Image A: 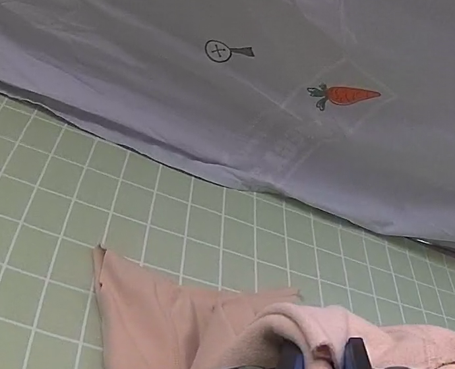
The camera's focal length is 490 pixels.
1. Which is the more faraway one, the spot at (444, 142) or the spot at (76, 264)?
the spot at (444, 142)
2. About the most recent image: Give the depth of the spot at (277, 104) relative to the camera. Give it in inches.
17.1 inches
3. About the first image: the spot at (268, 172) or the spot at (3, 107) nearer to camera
the spot at (3, 107)
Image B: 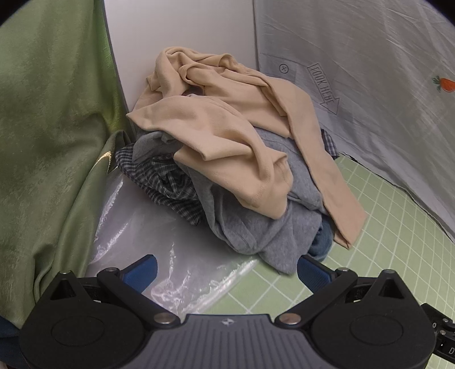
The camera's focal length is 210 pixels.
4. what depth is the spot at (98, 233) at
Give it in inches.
10.9 inches
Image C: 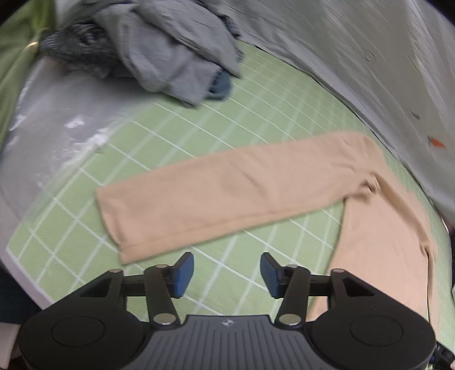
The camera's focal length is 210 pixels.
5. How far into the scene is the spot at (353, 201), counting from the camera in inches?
12.5 inches
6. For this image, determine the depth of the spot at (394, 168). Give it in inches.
17.6 inches
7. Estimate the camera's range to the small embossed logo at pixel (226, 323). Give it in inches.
2.3 inches
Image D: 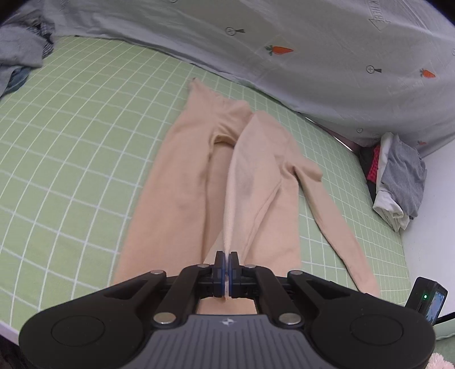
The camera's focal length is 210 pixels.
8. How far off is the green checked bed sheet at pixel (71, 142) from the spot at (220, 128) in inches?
9.8 inches
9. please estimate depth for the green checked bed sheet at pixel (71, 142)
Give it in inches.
9.2 inches
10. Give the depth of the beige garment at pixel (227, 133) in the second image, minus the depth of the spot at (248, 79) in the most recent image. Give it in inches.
-11.9 inches
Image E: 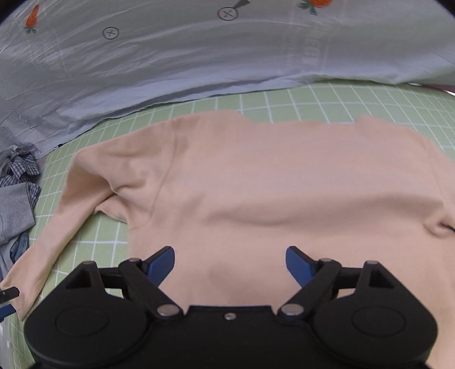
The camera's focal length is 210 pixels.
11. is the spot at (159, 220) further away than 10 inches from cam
no
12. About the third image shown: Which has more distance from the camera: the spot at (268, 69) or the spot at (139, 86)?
the spot at (268, 69)
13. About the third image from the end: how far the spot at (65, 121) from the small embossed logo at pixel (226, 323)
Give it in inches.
11.7 inches
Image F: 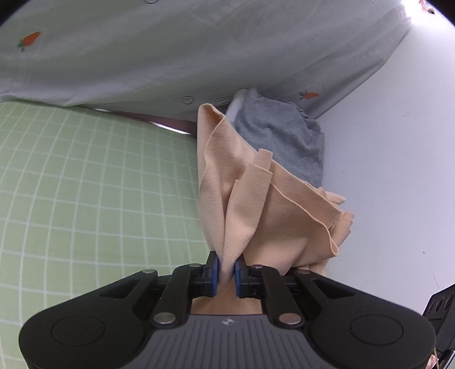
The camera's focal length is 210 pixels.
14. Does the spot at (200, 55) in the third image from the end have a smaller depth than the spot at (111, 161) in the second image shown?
no
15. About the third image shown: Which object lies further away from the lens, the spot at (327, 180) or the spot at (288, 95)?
the spot at (288, 95)
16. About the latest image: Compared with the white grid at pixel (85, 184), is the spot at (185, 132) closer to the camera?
no
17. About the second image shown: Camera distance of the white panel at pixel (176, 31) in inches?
11.1 inches
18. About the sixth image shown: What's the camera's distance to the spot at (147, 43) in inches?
11.1 inches
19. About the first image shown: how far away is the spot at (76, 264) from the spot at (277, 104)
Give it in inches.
8.7 inches
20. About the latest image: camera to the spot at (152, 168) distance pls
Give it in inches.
16.1 inches
